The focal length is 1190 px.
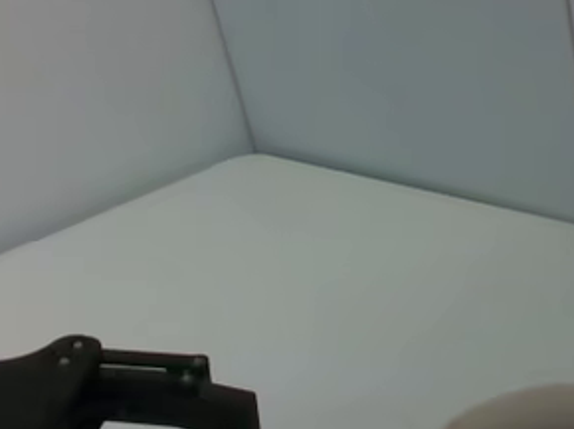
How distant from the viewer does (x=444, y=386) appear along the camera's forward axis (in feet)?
1.798

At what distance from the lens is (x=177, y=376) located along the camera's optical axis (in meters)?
0.388

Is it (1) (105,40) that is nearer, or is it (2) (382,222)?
(2) (382,222)

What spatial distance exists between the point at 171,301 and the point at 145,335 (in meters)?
0.041

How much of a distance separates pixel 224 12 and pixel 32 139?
0.179 m

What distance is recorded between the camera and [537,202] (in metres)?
0.708

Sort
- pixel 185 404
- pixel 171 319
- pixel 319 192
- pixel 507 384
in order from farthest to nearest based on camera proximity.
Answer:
1. pixel 319 192
2. pixel 171 319
3. pixel 507 384
4. pixel 185 404

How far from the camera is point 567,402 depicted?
350 mm

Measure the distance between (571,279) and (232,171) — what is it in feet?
1.296

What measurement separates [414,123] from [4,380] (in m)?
0.451

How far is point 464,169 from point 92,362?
16.39 inches

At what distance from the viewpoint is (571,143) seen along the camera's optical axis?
26.14 inches

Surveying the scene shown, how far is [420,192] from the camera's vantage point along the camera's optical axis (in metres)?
0.800

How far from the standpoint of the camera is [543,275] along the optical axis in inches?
24.94

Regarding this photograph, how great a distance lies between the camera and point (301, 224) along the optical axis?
0.800m

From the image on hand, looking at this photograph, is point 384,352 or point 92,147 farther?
point 92,147

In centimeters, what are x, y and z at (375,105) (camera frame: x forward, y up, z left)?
(81.8, 7.5, -6.0)

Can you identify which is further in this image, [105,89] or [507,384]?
[105,89]

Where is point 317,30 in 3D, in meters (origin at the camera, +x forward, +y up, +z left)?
(0.845, 0.130, -0.022)

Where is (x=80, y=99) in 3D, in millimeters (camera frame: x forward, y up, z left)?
(935, 89, 159)

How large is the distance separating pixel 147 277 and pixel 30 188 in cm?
19.0

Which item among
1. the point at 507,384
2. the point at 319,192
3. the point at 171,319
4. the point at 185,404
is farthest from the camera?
the point at 319,192

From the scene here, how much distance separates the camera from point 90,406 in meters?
0.389
